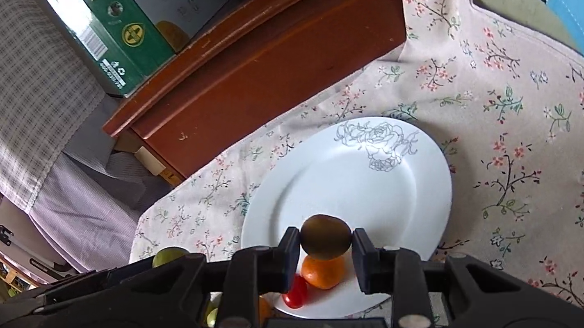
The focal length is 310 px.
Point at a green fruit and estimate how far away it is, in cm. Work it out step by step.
Location: (324, 234)
Endpoints: (323, 260), (327, 215)
Span in the image = √((327 - 323)² + (260 - 215)²) = 45 px
Physical span ≈ 2.2 cm
Depth = focal length × physical span / span in the image = 310 × 2.2 / 45 = 15.2 cm
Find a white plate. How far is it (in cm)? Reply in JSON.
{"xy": [377, 173], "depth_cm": 27.6}
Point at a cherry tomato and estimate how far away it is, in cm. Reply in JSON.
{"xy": [295, 299], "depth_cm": 20.8}
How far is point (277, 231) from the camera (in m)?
0.29
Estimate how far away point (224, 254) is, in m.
0.31
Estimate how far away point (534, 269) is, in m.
0.15
